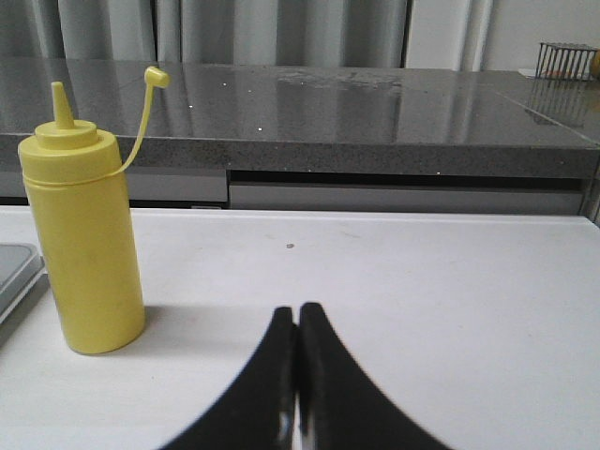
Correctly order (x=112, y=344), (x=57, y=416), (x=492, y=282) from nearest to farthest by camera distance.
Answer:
(x=57, y=416) < (x=112, y=344) < (x=492, y=282)

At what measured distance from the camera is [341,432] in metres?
0.07

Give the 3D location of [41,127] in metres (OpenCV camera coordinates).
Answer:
(-0.170, -0.057, 0.309)

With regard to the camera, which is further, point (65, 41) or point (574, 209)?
point (65, 41)

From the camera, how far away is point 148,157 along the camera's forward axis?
567 mm

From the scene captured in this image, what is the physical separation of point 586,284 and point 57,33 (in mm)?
1174

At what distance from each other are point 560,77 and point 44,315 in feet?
3.51

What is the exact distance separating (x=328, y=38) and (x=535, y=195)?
0.69 meters

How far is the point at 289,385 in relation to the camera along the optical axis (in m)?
0.08

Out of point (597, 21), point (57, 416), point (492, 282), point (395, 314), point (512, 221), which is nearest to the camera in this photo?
point (57, 416)

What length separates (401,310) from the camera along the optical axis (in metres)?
0.42

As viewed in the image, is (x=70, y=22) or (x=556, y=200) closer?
(x=556, y=200)

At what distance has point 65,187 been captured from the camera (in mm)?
299

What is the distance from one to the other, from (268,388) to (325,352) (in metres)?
0.02

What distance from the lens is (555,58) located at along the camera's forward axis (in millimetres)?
1000

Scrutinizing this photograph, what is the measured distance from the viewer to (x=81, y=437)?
29.5cm

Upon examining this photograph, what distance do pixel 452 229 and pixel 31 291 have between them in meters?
0.46

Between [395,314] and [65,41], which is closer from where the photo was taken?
[395,314]

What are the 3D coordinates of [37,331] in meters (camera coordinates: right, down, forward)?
(-0.213, 0.096, 0.383)

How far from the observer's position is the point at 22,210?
0.59 metres

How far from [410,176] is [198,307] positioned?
33.2cm

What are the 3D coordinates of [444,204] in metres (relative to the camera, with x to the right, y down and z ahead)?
(0.193, -0.012, 0.606)

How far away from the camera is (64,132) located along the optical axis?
0.992 feet
